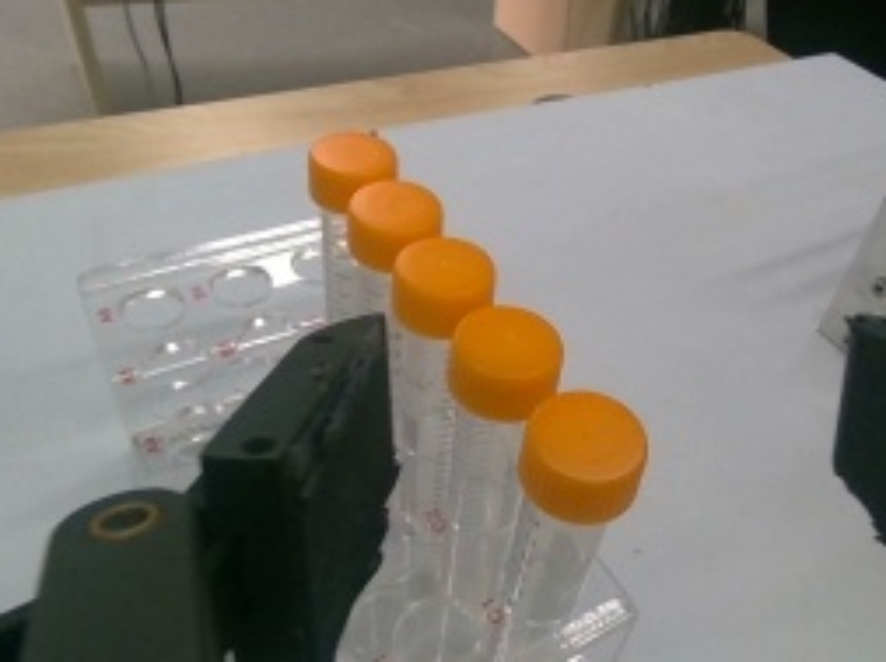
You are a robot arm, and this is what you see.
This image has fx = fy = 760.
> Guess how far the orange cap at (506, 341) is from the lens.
13.9 centimeters
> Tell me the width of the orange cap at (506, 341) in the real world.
1.9 centimeters
